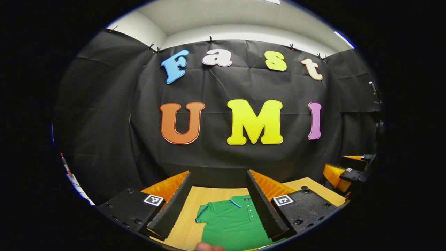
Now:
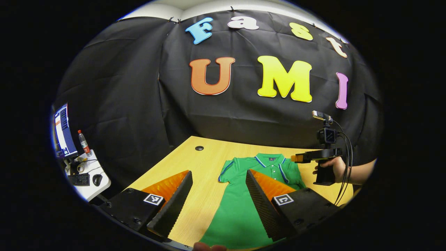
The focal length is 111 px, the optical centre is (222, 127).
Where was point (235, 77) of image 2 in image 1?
[205, 125]
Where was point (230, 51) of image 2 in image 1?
[200, 95]
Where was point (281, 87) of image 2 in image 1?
[250, 133]
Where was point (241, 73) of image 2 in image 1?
[210, 120]
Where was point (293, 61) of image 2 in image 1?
[263, 101]
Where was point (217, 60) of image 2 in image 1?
[187, 105]
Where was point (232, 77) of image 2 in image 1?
[201, 126]
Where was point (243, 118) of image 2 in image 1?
[213, 166]
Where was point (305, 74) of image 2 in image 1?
[276, 115]
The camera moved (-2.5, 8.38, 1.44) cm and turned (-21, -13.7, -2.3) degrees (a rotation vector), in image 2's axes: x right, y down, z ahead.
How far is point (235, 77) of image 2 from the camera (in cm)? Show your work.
Same point in image 1: (205, 125)
Lens distortion: too large to triangulate
Depth: about 58.5 cm
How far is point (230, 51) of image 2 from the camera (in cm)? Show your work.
Same point in image 1: (200, 95)
Lens distortion: too large to triangulate
Depth: about 54.4 cm
